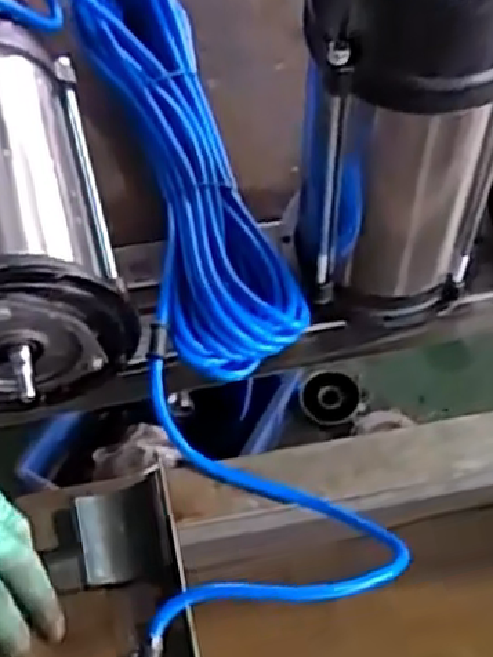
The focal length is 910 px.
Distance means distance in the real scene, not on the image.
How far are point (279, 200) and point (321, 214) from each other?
111 mm

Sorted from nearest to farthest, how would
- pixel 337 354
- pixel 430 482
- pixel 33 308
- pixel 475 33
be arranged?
pixel 475 33, pixel 33 308, pixel 430 482, pixel 337 354

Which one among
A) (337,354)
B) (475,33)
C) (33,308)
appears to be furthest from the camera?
(337,354)

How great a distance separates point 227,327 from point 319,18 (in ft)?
0.642

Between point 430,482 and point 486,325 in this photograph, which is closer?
point 430,482

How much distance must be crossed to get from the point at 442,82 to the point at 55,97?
27.4 cm

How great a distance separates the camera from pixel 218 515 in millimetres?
578

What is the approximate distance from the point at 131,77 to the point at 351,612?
17.44 inches

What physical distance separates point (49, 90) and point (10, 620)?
0.347 metres

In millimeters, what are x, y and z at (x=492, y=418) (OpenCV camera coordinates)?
(167, 62, 612)

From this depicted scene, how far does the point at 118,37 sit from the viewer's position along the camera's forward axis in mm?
726

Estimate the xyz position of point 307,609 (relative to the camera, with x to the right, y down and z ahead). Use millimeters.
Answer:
(50, 231, 720)

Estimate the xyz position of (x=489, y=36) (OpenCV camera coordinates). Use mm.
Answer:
(118, -137, 470)

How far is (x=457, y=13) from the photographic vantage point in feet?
1.503

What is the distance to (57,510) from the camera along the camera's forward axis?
0.573m

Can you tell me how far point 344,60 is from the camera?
48.7 centimetres

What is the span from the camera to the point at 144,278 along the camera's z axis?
2.225 ft

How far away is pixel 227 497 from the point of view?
0.580 metres

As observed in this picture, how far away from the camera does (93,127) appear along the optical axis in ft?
2.443

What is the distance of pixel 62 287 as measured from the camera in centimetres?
51.9

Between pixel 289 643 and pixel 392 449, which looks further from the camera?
pixel 289 643

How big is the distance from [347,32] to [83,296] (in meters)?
0.196

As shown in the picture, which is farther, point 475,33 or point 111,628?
point 111,628
